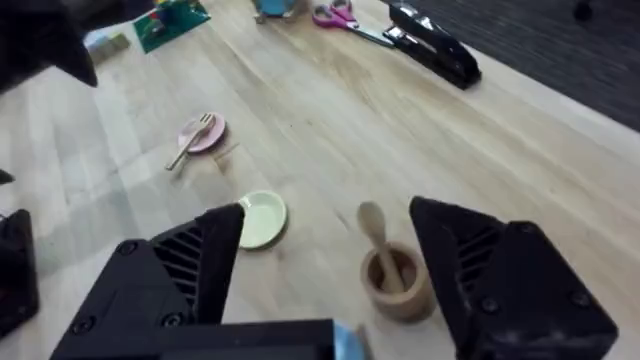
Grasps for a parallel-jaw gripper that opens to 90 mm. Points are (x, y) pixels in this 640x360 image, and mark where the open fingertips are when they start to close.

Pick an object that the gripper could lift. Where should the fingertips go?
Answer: [[176, 142], [226, 136]]

